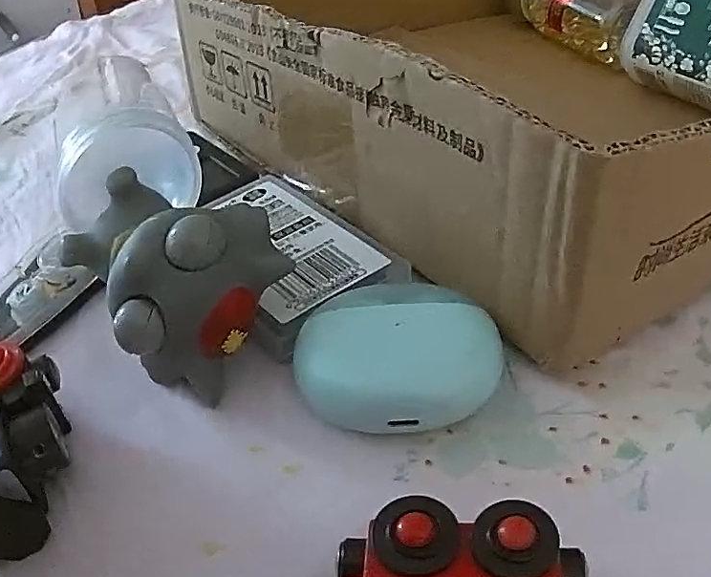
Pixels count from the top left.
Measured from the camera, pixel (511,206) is 18 centimeters away.
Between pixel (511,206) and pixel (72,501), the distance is 15 centimeters.
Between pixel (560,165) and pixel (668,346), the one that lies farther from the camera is pixel (668,346).
